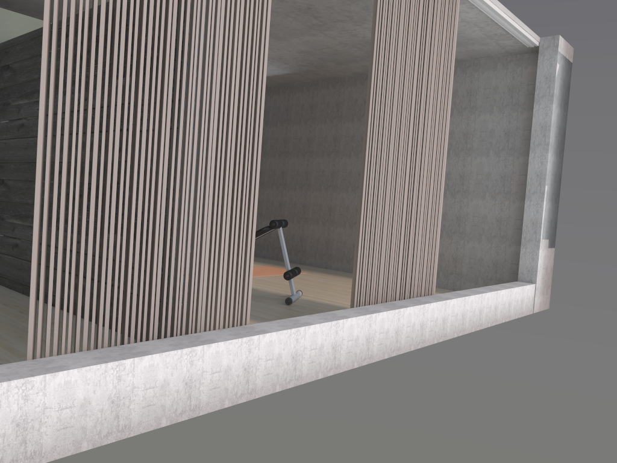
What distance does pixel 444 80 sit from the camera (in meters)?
4.15

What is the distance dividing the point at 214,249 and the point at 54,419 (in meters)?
1.04

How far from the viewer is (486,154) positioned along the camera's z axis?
20.5 feet

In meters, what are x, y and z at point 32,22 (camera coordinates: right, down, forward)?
(-2.66, -2.02, 5.16)

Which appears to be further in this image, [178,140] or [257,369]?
[257,369]

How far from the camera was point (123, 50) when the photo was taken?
2.13 meters

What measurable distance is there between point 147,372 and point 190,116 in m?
1.13

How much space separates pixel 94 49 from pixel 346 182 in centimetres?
570

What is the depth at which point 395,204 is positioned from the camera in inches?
148

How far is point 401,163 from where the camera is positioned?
3770 millimetres

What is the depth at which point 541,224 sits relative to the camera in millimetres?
5522

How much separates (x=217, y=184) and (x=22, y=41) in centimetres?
305

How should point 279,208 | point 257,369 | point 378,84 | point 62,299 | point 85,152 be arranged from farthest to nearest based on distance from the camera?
point 279,208 → point 62,299 → point 378,84 → point 257,369 → point 85,152

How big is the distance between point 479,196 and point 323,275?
220 centimetres

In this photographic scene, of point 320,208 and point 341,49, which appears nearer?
point 341,49

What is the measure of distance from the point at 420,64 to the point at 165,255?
246 cm

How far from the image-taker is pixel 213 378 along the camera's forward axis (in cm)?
236

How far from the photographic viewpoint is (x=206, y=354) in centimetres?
233

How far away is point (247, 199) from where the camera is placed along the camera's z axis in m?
2.70

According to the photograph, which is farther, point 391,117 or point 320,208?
point 320,208

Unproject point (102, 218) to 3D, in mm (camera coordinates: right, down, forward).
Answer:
(-1374, -86, 3559)

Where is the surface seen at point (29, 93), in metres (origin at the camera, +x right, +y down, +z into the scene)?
(-2.27, -1.13, 4.35)

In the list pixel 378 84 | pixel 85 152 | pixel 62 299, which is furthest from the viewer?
pixel 62 299
